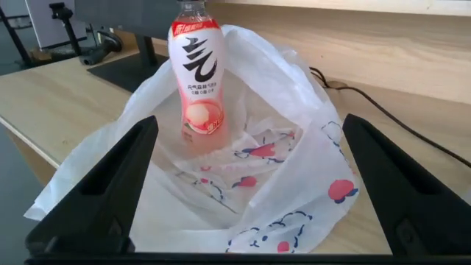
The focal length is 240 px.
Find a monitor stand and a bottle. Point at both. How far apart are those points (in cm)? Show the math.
Monitor stand: pixel (125, 72), depth ≈ 60.8 cm
Bottle: pixel (196, 51), depth ≈ 25.8 cm
Gap across the image ≈ 24.3 cm
Depth gap = 60.8 - 25.8 = 35.0 cm
Total distance = sqrt(gap across the image^2 + depth gap^2) = sqrt(24.3^2 + 35.0^2) = 42.6 cm
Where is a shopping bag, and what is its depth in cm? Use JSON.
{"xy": [257, 197], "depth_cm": 24.6}
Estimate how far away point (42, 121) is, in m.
0.439
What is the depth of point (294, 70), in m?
0.318
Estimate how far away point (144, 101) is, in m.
0.308
